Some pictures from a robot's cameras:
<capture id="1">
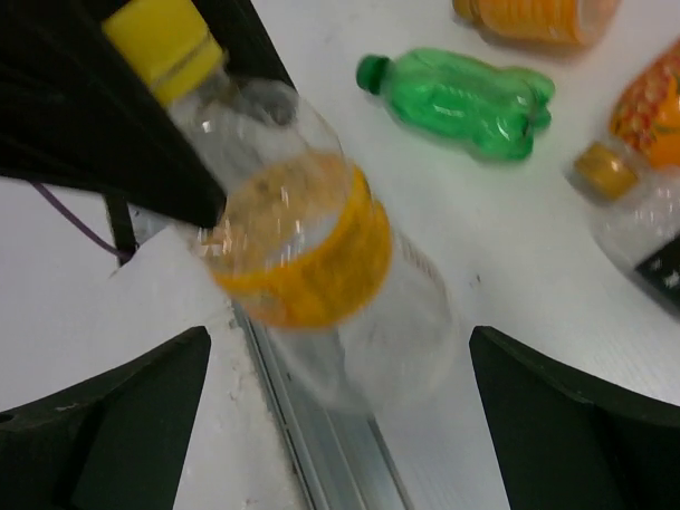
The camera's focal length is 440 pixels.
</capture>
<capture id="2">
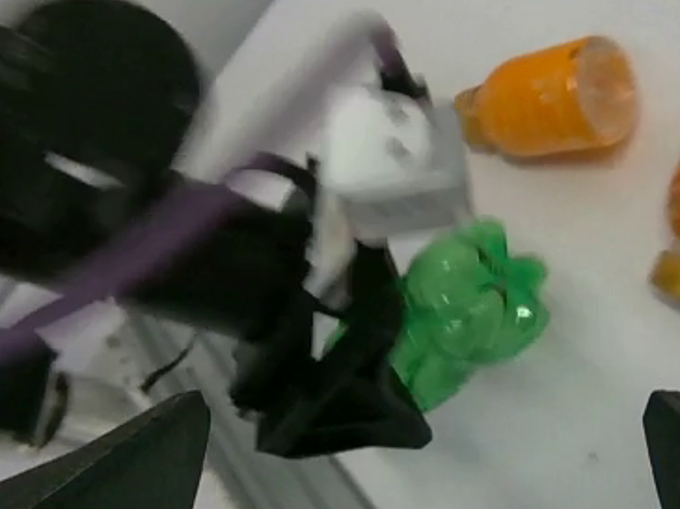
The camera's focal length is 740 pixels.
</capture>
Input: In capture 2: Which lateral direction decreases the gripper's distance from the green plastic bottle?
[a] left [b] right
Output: [b] right
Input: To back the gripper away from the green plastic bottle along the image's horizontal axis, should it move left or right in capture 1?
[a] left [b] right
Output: [a] left
